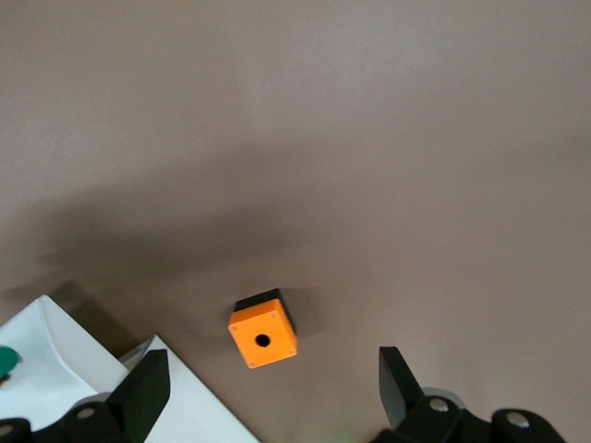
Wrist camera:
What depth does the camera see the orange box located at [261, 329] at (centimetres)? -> 48.7
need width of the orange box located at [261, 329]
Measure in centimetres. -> 8.2
